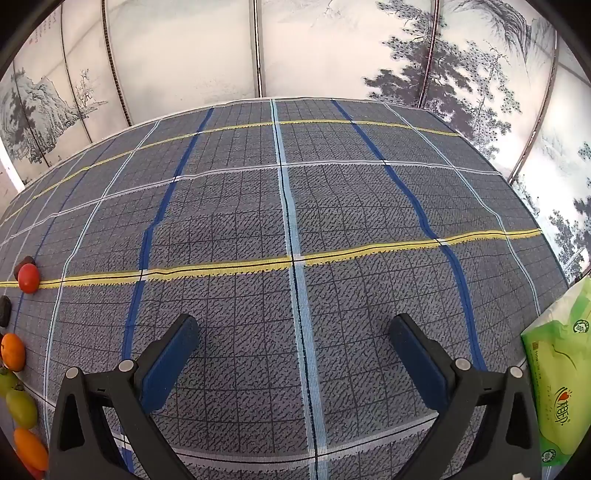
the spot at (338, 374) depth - 0.097 m
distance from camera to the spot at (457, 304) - 0.115 m
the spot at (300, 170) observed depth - 0.192 m
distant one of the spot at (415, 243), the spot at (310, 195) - The spot at (310, 195)
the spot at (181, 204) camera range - 0.168 m
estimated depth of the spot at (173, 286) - 0.125 m
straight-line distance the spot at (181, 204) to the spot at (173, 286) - 0.077 m
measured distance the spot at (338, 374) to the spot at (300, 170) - 0.163 m
